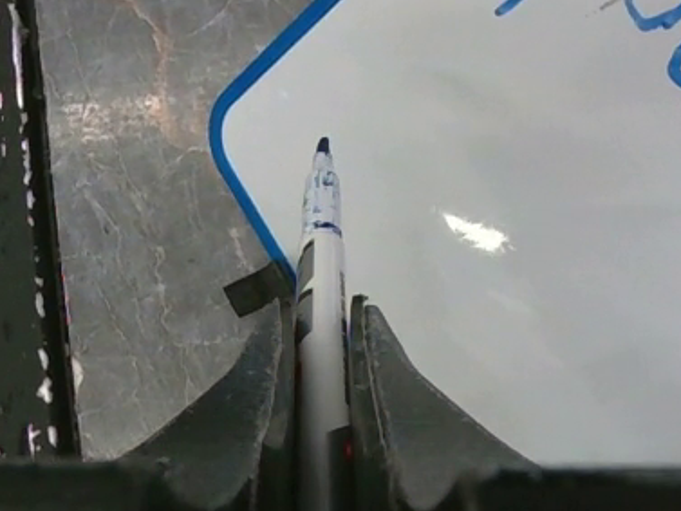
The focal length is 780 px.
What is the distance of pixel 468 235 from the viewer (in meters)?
0.231

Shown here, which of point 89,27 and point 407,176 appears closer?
point 407,176

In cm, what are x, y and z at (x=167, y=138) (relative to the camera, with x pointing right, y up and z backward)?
(-6.8, 4.6, -30.5)

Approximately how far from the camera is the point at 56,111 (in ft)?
1.003

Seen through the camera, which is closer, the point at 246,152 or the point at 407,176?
the point at 407,176

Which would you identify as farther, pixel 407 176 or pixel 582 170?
pixel 407 176

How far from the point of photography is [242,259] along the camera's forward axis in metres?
0.303

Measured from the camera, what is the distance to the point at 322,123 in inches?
9.79

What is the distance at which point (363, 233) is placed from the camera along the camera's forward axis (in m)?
0.253

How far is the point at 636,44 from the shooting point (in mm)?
188

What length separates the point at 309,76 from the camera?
9.68 inches

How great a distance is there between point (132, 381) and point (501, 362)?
0.144m

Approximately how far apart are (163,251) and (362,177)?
9.7 cm

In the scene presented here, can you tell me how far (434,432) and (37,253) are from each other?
0.830ft

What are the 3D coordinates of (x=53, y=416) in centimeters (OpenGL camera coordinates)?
(-11.0, -6.1, -30.0)

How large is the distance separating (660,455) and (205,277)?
0.171 m

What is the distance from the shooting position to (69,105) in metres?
0.306

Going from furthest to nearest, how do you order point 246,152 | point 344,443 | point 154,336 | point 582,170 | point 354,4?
point 154,336
point 246,152
point 354,4
point 582,170
point 344,443

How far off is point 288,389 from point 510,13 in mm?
141

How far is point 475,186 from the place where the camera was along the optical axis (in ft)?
0.738

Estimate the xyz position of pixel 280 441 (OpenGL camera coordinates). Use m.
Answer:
(-0.006, -0.020, -0.083)

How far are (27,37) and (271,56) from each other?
0.120 m

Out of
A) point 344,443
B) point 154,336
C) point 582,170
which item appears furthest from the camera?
point 154,336
